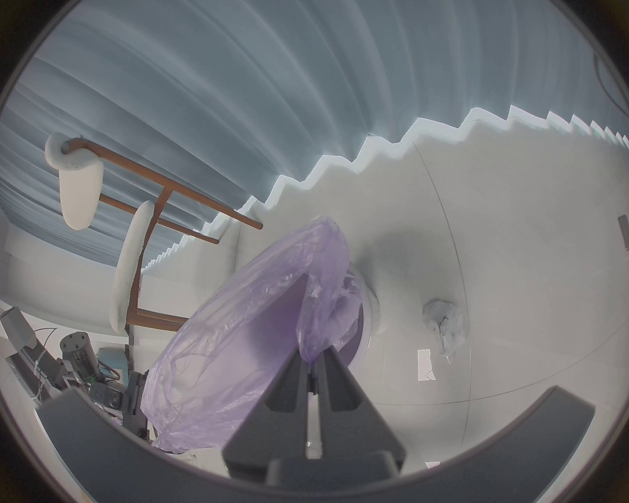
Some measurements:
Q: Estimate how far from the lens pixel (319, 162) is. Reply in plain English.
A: The picture puts pixel (319, 162) at a depth of 629 mm.
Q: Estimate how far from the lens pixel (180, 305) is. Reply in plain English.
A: The picture puts pixel (180, 305) at a depth of 908 mm.
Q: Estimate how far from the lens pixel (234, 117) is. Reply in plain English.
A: The picture puts pixel (234, 117) at a depth of 412 mm.
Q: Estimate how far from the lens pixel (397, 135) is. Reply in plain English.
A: The picture puts pixel (397, 135) at a depth of 459 mm.
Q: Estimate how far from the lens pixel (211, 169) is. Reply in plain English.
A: The picture puts pixel (211, 169) at a depth of 594 mm.
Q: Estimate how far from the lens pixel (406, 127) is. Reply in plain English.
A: The picture puts pixel (406, 127) at a depth of 419 mm.
